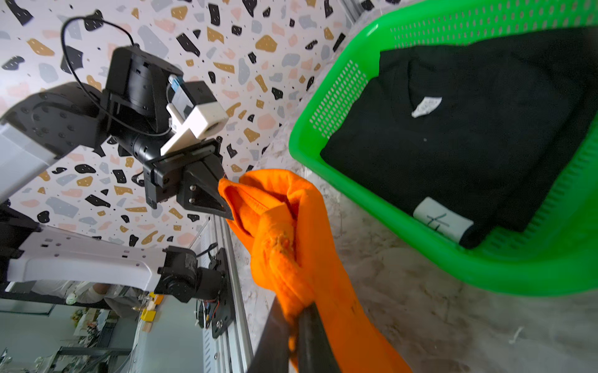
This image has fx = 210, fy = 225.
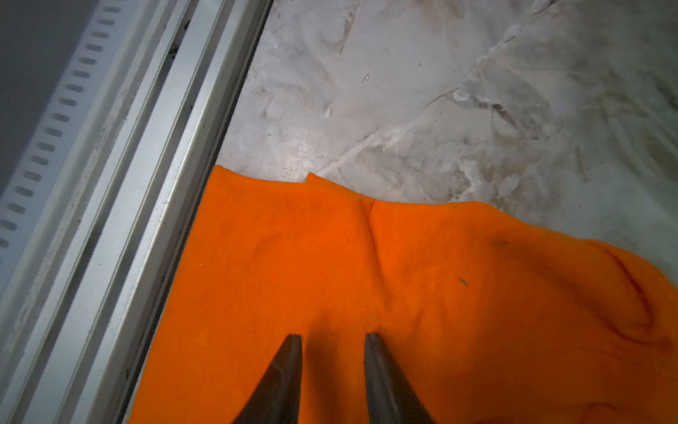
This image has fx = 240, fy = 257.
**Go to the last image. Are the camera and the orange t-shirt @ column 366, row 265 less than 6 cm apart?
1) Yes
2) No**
2)

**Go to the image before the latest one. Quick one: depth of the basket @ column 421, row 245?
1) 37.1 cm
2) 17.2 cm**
2)

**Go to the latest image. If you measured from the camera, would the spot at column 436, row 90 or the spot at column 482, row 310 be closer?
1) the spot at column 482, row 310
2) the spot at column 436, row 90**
1)

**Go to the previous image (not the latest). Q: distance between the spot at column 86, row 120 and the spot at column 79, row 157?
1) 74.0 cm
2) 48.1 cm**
2)

